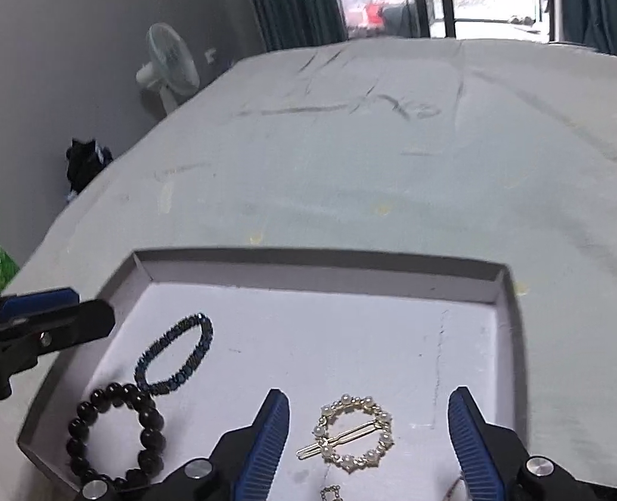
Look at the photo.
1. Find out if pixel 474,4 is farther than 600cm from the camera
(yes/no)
no
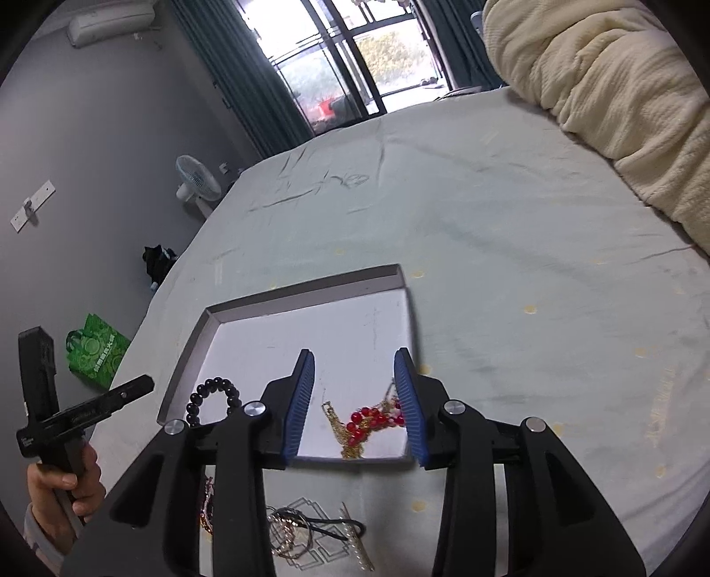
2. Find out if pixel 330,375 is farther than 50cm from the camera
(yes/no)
no
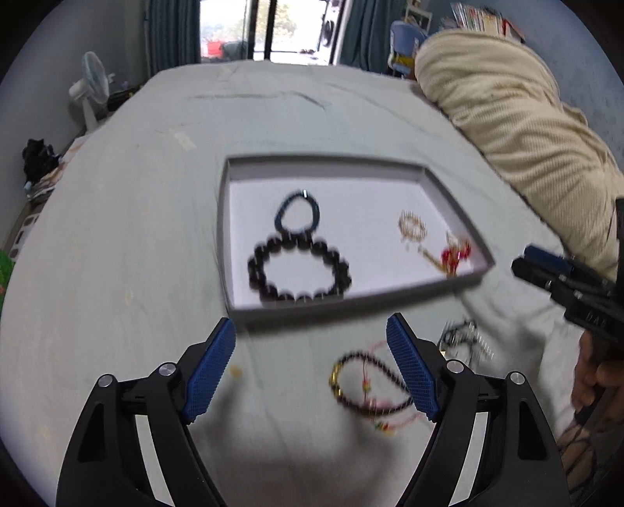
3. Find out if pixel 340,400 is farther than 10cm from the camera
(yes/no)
yes
